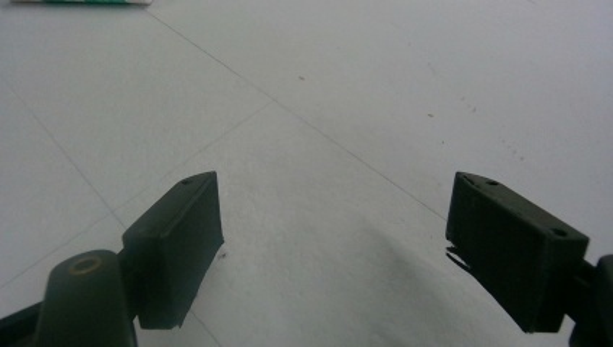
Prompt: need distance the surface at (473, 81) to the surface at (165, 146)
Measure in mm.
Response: 184 millimetres

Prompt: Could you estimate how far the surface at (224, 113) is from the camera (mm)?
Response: 170 millimetres

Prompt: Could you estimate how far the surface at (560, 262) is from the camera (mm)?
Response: 63 millimetres

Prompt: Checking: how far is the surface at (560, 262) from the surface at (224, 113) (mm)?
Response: 152 millimetres

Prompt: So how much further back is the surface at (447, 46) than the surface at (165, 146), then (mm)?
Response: 58 millimetres

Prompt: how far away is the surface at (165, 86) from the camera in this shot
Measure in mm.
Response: 180 millimetres

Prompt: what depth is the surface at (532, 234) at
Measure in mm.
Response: 66 millimetres

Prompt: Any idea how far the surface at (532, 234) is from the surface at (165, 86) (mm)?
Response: 183 millimetres

